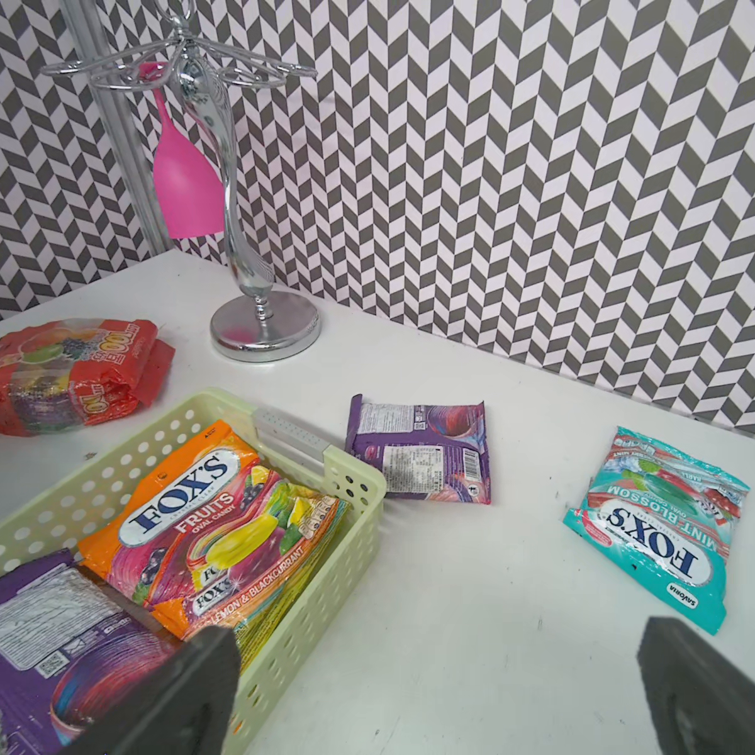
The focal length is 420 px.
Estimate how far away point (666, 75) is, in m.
0.389
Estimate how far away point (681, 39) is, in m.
0.372
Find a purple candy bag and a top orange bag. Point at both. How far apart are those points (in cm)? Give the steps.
Purple candy bag: at (426, 444), depth ≈ 44.4 cm
Top orange bag: at (216, 530), depth ≈ 33.9 cm
Difference across the image ≈ 18.2 cm
Depth difference = 44.4 − 33.9 = 10.5 cm
Straight-line distance = √(difference across the image² + depth difference²) = √(18.2² + 10.5²) = 21.0 cm
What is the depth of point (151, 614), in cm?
32.5
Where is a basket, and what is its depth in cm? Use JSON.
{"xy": [65, 514], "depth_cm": 33.6}
